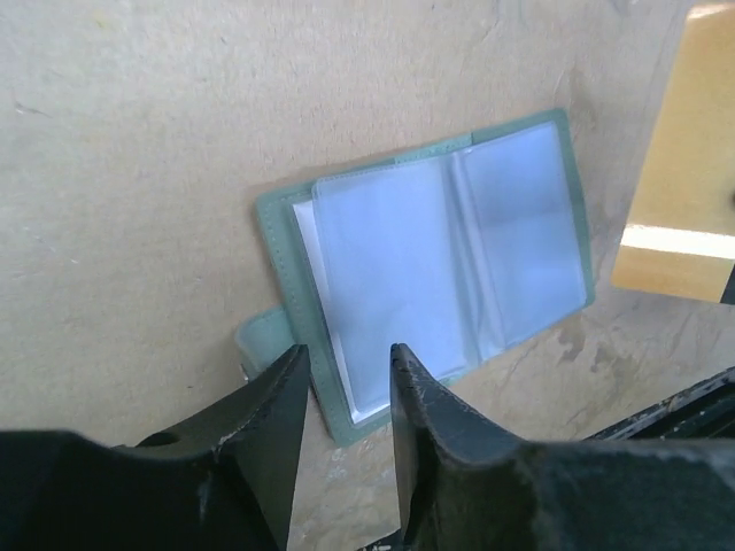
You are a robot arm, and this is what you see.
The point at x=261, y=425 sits 83mm from the camera.
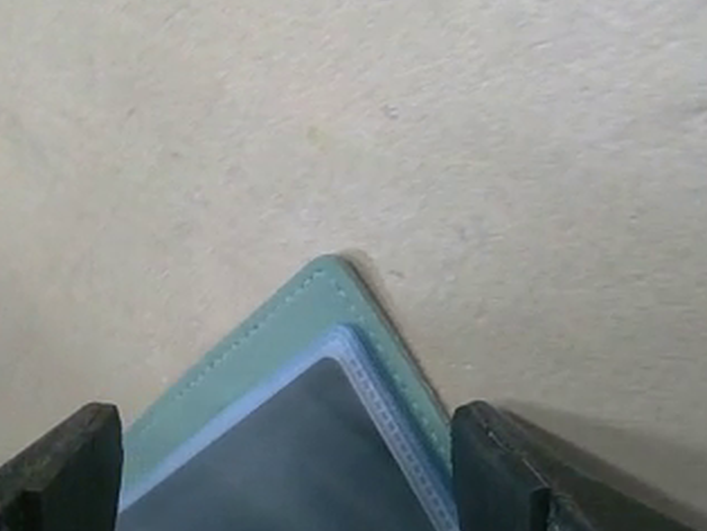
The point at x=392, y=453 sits 157mm from the camera.
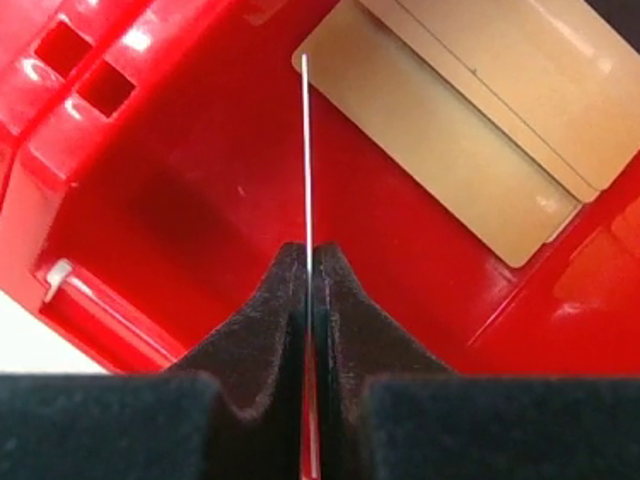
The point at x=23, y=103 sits 105mm from the camera.
